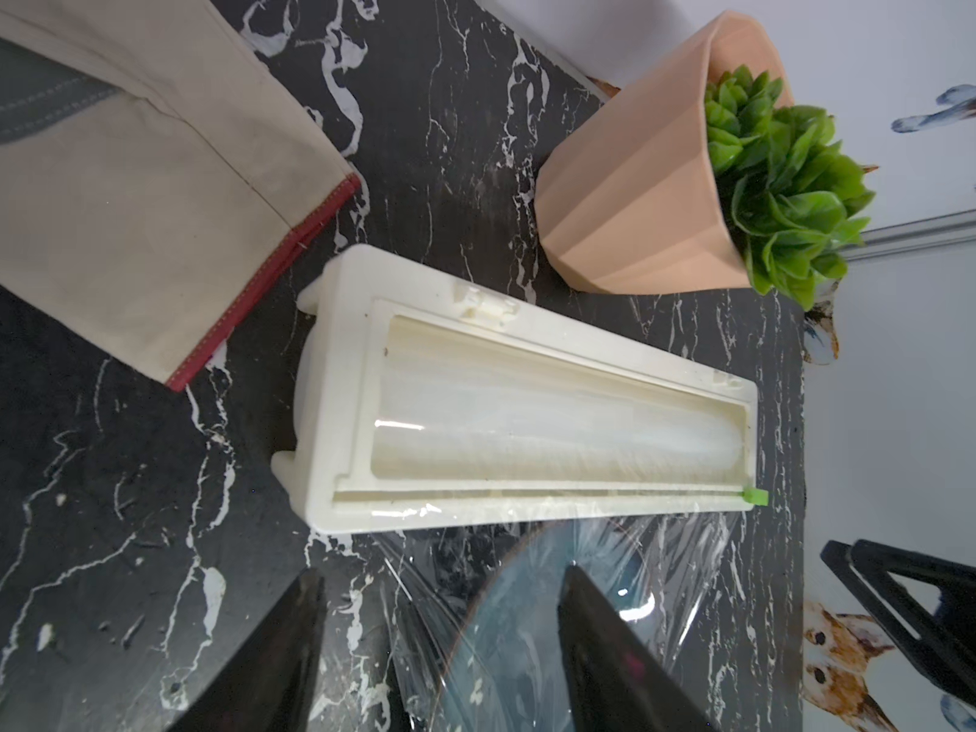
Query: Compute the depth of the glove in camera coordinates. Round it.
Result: 15 cm.
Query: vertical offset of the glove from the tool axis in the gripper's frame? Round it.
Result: 7 cm up.
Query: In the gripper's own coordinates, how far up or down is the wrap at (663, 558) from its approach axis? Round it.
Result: 23 cm down.
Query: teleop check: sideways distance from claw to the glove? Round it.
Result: 13 cm to the left.
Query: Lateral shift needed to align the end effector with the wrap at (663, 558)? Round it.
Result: 20 cm to the right.
